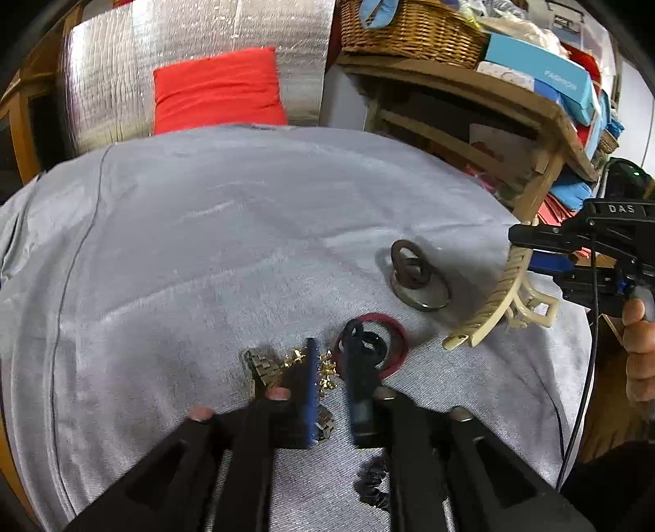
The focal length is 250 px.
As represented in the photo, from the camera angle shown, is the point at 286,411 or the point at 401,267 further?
the point at 401,267

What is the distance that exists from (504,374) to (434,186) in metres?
0.320

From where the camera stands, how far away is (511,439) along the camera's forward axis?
12.1 centimetres

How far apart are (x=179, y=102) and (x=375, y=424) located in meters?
0.819

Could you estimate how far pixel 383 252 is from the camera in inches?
9.60

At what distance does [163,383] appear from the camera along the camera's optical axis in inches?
5.44

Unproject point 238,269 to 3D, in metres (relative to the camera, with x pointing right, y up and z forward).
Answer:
(-0.076, 0.010, 0.211)

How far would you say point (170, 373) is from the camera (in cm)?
14.4

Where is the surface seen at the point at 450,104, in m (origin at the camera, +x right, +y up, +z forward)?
(0.453, 0.642, 0.664)

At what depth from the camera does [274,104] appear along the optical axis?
23.71 inches

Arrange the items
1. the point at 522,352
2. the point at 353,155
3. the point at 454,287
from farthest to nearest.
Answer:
1. the point at 353,155
2. the point at 454,287
3. the point at 522,352

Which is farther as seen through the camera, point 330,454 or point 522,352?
point 522,352

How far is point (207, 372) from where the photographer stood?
149mm

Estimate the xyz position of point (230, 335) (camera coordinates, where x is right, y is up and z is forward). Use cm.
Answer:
(-6.9, -3.9, 16.9)

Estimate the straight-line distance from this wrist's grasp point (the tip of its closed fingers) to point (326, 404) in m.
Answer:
0.044

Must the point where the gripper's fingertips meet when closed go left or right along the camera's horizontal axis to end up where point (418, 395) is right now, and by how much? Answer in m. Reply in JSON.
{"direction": "right", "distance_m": 0.062}

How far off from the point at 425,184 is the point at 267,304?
328mm

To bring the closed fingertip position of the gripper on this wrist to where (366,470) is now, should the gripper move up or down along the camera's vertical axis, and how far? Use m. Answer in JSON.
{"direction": "down", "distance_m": 0.076}

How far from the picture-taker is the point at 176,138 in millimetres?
445

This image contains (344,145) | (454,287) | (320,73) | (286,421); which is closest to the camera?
(286,421)

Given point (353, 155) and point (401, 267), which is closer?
point (401, 267)

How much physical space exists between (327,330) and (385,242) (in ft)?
0.402

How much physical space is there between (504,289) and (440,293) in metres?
0.080

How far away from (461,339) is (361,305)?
0.084 m

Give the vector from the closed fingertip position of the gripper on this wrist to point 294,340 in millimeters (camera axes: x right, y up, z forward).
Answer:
(-22, -7, 42)

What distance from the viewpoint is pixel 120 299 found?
7.08 inches

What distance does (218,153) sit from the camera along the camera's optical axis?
418mm
